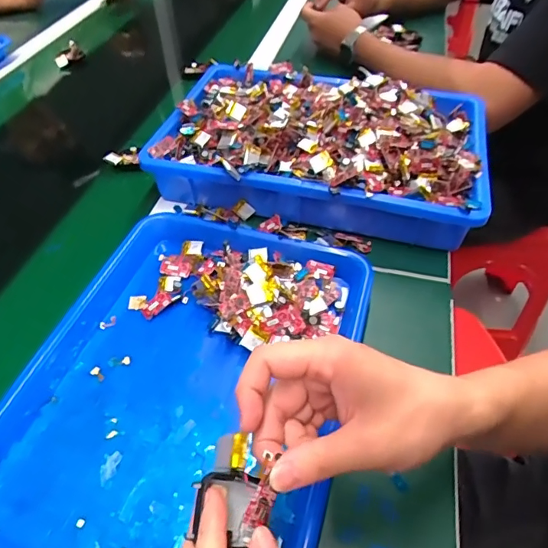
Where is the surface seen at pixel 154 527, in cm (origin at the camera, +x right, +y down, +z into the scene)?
(-8.1, 17.1, 30.7)

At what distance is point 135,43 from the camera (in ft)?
3.298

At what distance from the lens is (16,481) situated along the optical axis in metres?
0.327

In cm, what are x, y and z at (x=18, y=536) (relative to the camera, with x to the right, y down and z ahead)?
(-16.9, 17.4, 30.3)

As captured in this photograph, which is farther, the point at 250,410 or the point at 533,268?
the point at 533,268

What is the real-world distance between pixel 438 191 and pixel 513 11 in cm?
44.4

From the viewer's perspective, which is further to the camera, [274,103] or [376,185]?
[274,103]

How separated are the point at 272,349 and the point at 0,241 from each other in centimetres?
153.8

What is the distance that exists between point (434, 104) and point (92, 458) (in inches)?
20.95

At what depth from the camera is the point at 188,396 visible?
1.219 ft

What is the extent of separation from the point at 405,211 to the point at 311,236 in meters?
0.103

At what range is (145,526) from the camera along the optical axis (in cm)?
30.7

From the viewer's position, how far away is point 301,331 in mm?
396

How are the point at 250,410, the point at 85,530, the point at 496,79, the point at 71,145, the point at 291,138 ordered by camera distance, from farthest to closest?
the point at 71,145 → the point at 496,79 → the point at 291,138 → the point at 85,530 → the point at 250,410

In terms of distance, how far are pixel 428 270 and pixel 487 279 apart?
944 mm

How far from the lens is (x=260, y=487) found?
0.241 meters

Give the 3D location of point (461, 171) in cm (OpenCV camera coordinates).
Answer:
(19.2, -10.5, 46.8)

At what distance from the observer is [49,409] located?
14.35 inches

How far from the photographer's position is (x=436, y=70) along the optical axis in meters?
0.646

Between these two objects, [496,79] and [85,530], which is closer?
[85,530]

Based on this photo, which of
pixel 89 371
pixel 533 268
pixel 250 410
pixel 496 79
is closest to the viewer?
pixel 250 410

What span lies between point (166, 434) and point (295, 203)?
26.3 cm

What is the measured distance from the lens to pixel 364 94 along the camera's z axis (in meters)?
0.554
